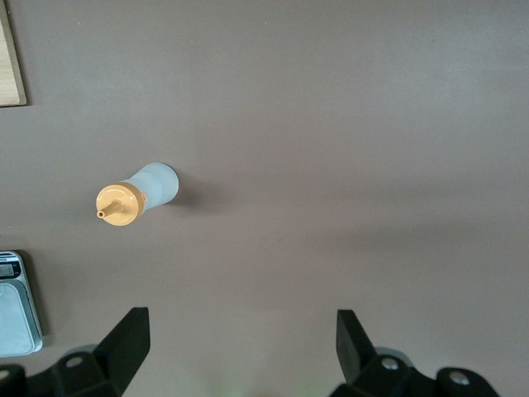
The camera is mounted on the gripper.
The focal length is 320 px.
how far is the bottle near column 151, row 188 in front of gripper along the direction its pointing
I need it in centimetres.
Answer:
28.0 centimetres more.
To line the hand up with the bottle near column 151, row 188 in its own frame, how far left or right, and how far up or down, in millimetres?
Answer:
Go 143 millimetres to the left and 44 millimetres up.
